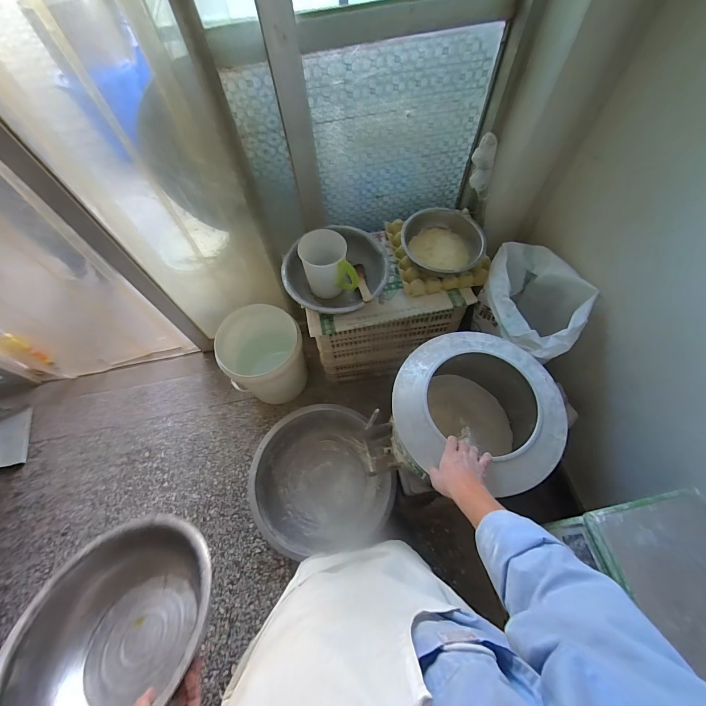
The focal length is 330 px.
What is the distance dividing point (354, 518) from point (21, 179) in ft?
4.706

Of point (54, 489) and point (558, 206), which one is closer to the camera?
point (558, 206)

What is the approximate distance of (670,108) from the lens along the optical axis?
2.396 ft

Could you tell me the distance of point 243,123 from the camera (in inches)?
32.54

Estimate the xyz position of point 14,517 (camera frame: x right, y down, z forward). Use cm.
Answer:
(-137.2, 66.8, 135.3)

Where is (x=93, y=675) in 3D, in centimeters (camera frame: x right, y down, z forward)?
(-44.0, 54.8, 56.7)

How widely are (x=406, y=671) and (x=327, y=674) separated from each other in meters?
0.061

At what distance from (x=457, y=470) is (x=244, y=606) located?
3.503ft

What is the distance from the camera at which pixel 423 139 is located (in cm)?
95.2

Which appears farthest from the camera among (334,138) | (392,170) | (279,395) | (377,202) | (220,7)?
(279,395)

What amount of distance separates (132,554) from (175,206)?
0.915 meters

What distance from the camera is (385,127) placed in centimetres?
90.0

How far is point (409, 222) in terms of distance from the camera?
1019 mm

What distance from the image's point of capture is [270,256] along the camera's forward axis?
3.963ft

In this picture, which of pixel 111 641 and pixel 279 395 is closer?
pixel 111 641

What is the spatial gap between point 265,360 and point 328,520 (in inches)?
27.51

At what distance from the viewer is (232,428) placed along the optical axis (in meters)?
1.472

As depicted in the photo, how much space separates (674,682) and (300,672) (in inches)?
9.95

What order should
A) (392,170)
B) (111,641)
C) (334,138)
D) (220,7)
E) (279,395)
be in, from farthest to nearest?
(279,395)
(392,170)
(334,138)
(220,7)
(111,641)

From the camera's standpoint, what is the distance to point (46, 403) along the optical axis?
1596mm

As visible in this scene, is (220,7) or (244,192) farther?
(244,192)

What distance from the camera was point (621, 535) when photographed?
2.057 ft

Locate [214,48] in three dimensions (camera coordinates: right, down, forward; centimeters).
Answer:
(-28.0, -61.9, 67.7)
